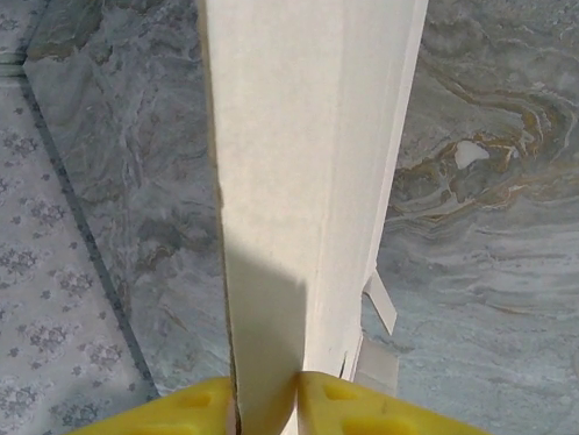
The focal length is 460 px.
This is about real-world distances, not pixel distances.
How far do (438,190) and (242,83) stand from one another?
0.976ft

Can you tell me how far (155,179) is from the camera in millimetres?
535

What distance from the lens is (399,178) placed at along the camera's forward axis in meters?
0.351

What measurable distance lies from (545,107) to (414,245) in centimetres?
12.9

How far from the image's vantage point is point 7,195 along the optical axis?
63.5 centimetres

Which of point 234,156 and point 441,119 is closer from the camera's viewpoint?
point 234,156

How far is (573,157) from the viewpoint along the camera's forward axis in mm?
282

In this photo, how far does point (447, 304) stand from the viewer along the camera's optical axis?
350 mm

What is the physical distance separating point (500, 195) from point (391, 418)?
0.897 feet

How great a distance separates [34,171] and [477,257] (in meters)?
0.638

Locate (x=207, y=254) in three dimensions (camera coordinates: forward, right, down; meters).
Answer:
(0.507, -0.092, 0.041)

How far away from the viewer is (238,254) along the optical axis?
0.230ft

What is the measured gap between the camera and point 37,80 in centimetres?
65.4

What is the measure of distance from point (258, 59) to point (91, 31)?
57.8cm

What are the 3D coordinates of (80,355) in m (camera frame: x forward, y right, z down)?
(0.628, -0.299, 0.197)

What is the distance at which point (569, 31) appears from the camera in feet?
0.885

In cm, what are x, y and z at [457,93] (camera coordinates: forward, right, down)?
(31.3, 11.3, -8.3)

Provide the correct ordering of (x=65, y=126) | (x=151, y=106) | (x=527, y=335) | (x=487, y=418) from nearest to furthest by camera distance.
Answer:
(x=527, y=335), (x=487, y=418), (x=151, y=106), (x=65, y=126)

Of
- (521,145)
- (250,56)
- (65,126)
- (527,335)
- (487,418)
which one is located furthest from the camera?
(65,126)

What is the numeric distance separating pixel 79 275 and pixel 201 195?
30.6 cm

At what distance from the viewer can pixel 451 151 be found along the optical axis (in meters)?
0.324

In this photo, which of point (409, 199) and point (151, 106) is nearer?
point (409, 199)

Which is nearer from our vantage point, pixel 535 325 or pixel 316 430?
pixel 316 430
